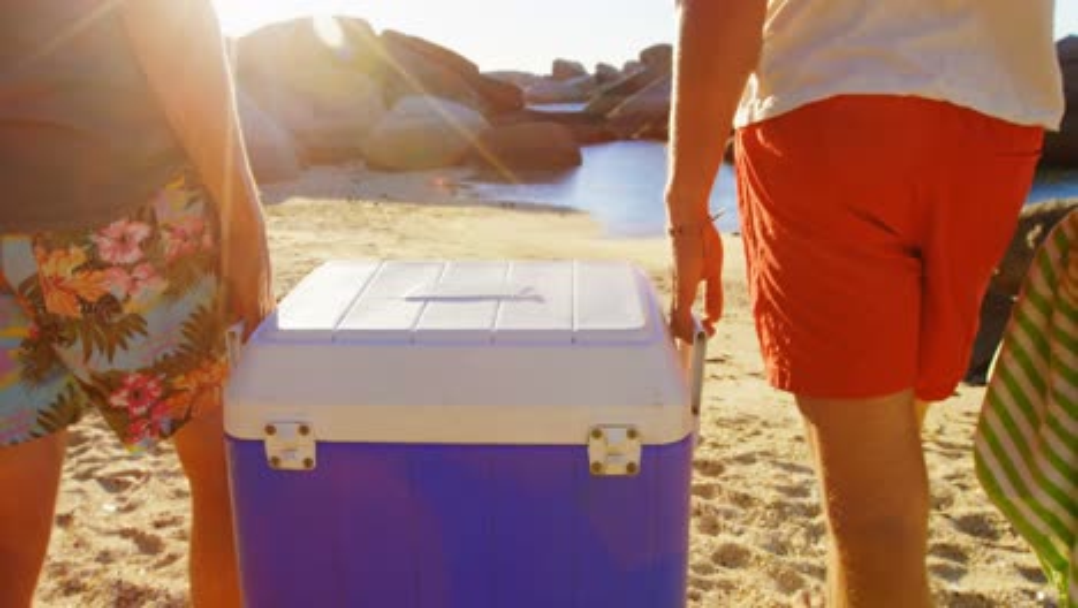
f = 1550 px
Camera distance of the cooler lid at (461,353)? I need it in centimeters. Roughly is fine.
205 centimeters.

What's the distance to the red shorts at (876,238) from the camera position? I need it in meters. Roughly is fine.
2.14 meters.

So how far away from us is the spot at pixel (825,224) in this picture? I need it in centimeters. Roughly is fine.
215 centimeters.

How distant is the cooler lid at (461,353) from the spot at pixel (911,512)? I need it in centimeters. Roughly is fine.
69 centimeters.

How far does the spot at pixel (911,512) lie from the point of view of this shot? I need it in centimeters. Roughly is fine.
221 centimeters.

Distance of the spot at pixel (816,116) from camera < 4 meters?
Yes.

